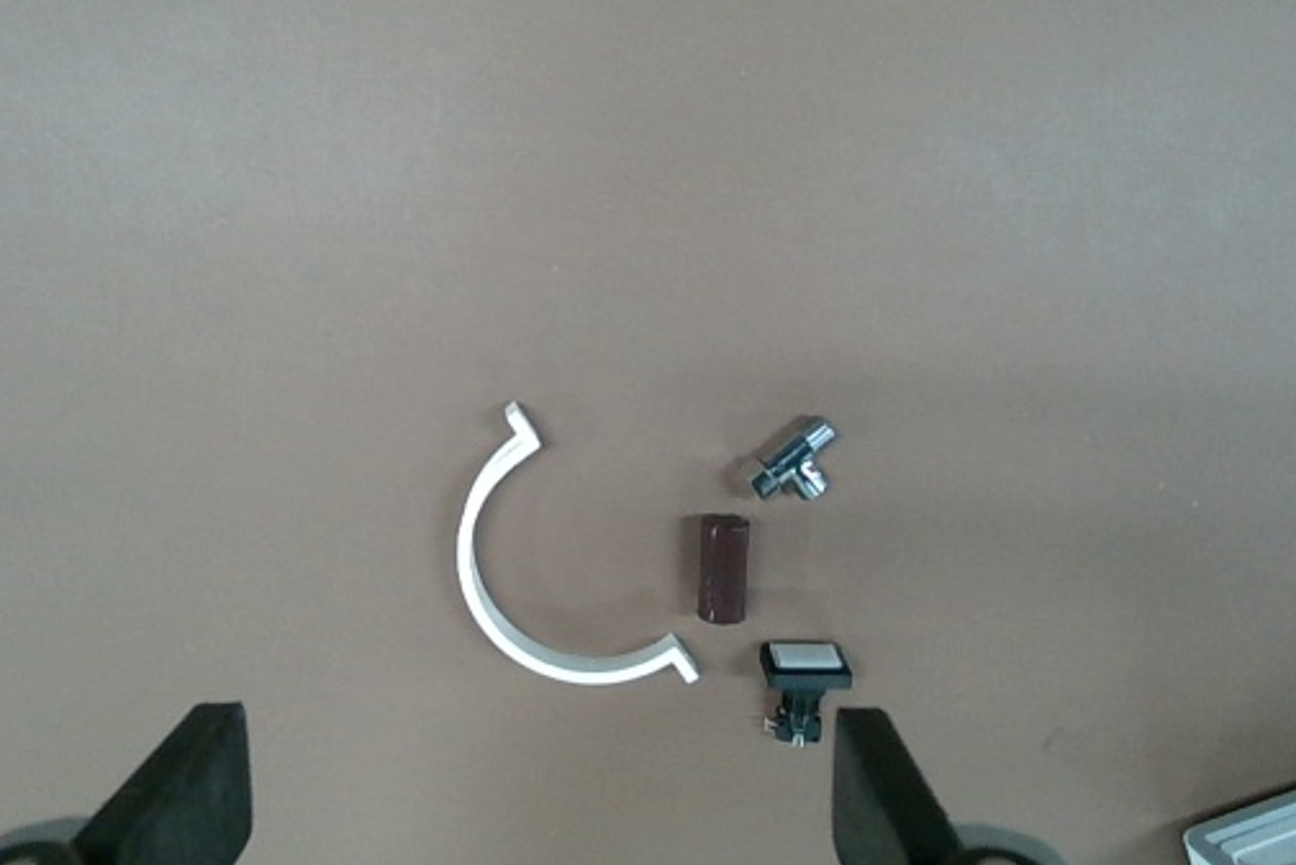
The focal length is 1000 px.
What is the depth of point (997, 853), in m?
0.109
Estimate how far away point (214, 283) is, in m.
0.574
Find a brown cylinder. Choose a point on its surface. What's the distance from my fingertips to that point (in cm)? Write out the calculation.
Where the fingertips would meet: pixel (541, 764), depth ≈ 16.4 cm
Brown cylinder: pixel (724, 532), depth ≈ 58.7 cm
Ahead = object depth − fingertip depth = 58.7 − 16.4 = 42.3 cm
Right of the fingertips ≈ 8.2 cm
Down from the fingertips ≈ 2.3 cm
Distance = √(ahead² + right² + down²) = √(42.3² + 8.2² + 2.3²) = 43.1 cm
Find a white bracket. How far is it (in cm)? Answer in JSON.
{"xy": [581, 671], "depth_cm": 60.3}
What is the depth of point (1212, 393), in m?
0.611
